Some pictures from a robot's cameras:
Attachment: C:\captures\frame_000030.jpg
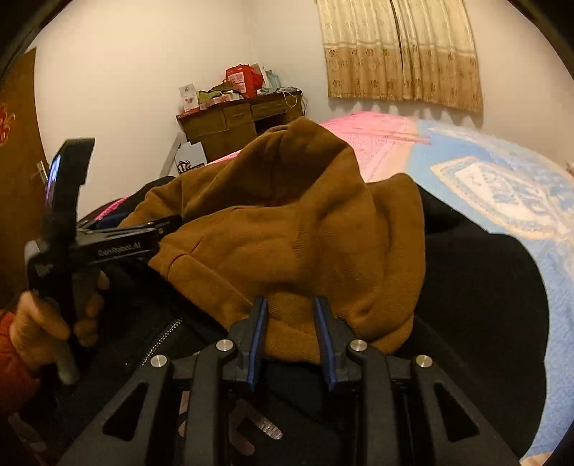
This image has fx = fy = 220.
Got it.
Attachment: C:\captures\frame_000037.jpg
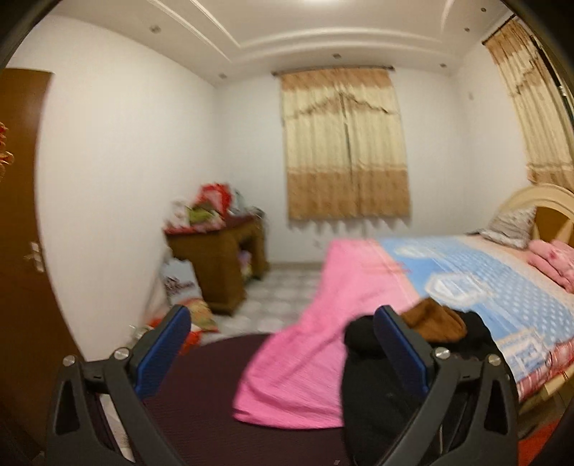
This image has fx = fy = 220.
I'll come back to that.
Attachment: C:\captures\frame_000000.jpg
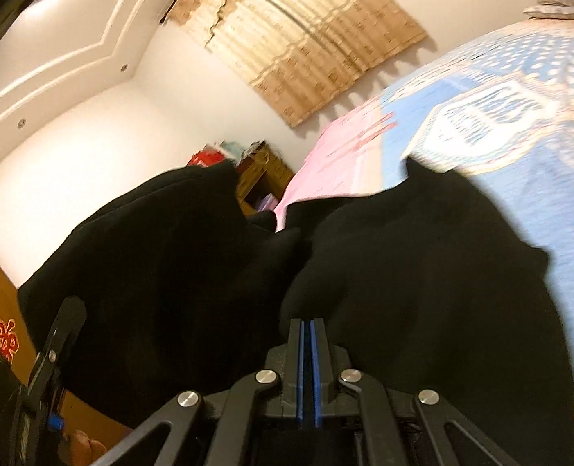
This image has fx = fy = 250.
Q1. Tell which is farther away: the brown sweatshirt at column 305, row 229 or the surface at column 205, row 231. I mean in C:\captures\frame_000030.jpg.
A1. I think the surface at column 205, row 231.

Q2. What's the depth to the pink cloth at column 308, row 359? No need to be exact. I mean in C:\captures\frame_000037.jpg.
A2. 0.50 m, roughly.

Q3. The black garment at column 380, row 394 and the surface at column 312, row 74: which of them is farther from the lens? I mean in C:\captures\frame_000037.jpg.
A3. I'd go with the surface at column 312, row 74.

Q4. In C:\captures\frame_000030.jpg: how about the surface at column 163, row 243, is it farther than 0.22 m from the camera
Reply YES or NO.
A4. NO.

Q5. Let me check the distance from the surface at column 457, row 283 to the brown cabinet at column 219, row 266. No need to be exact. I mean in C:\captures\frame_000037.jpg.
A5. Estimated: 1.62 m.

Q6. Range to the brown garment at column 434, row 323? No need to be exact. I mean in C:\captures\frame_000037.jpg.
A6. About 0.47 m.

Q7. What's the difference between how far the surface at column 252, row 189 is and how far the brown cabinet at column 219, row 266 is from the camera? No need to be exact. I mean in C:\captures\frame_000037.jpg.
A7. The surface at column 252, row 189 is 0.87 m farther back.

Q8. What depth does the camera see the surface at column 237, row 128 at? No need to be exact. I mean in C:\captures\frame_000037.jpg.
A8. Estimated at 2.43 m.

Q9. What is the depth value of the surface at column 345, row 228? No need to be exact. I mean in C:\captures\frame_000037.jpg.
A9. 2.43 m or so.

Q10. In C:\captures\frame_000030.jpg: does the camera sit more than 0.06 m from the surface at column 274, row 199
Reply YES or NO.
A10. YES.

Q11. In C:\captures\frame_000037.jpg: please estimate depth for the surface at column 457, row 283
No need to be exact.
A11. It's 0.73 m away.

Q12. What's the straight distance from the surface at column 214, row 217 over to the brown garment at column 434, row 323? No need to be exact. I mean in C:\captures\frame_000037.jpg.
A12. Straight line: 1.77 m.

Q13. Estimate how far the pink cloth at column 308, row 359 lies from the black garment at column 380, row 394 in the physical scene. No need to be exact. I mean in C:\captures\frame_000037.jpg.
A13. That's roughly 0.21 m.

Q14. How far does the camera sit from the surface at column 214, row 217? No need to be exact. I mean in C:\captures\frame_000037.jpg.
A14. The surface at column 214, row 217 sits about 1.86 m away.

